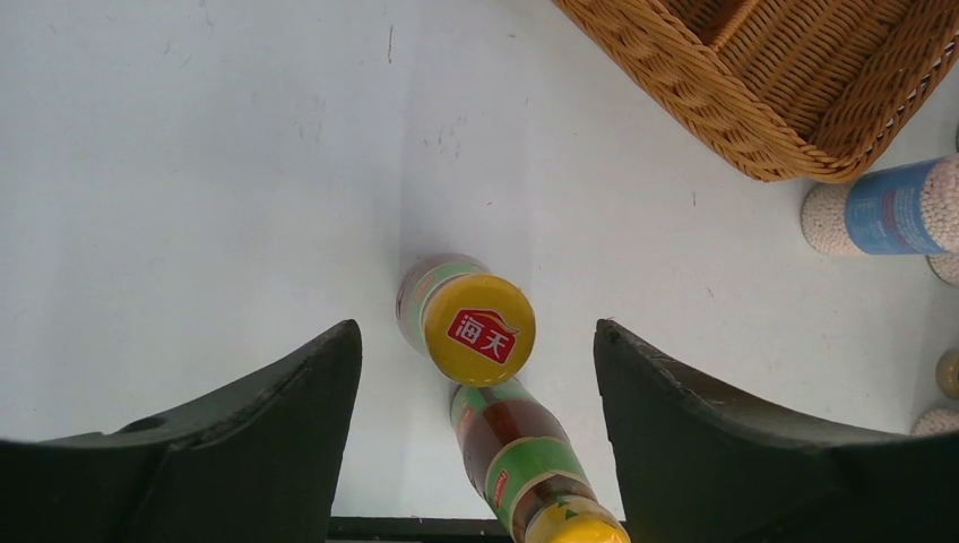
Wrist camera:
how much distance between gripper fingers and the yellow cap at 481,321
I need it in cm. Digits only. 1.1
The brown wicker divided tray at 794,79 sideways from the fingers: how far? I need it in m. right 0.236
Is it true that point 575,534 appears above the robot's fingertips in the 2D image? no
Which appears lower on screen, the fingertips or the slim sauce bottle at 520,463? the slim sauce bottle at 520,463
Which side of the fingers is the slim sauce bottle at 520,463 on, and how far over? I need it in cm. right 1.7
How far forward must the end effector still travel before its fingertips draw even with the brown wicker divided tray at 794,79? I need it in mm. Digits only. 258
